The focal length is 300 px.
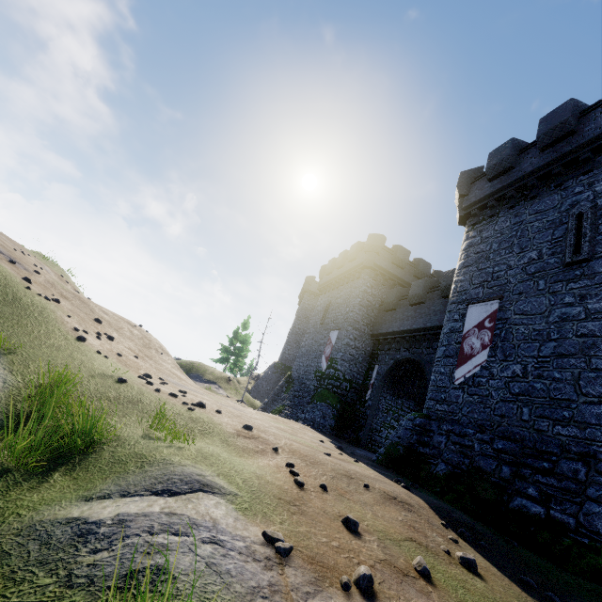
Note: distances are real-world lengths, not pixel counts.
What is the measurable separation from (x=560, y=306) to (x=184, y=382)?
15.6m

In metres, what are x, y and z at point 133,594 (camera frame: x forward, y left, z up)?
(2.41, 1.34, -2.34)

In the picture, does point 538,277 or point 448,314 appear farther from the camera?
point 448,314

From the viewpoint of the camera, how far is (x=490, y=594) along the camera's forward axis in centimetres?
459

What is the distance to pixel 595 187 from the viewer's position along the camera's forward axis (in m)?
11.4

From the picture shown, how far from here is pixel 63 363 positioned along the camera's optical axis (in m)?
7.40

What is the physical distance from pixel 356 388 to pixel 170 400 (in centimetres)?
1847

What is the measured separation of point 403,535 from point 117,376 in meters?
7.75

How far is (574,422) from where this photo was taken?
8.77 meters

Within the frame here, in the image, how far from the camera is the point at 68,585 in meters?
2.49

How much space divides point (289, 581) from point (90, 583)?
1810mm

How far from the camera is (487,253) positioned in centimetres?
1475

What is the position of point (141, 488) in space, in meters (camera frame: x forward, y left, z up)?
(3.90, 2.07, -2.43)

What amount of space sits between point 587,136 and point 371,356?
17.9 metres

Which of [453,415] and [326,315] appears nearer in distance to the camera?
[453,415]

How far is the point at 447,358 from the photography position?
1405 centimetres

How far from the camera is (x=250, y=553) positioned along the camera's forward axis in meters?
3.27

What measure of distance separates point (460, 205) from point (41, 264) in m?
26.9

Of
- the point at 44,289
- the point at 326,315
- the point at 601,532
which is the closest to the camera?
the point at 601,532

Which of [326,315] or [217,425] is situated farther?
[326,315]

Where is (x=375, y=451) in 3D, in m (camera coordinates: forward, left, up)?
(21.03, -5.22, -10.55)

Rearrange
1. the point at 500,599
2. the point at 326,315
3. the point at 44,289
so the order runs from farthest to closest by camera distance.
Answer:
the point at 326,315 > the point at 44,289 > the point at 500,599

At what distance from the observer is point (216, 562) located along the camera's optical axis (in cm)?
296
